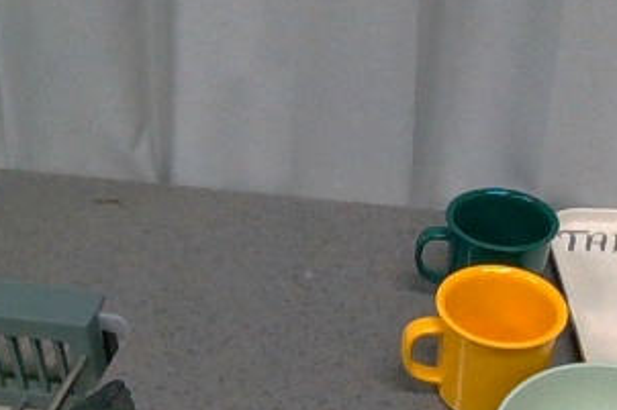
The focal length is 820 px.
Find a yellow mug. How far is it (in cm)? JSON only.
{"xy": [499, 323], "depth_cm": 50.6}
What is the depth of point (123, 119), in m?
0.688
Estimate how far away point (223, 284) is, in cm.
59.6
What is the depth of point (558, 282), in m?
0.615
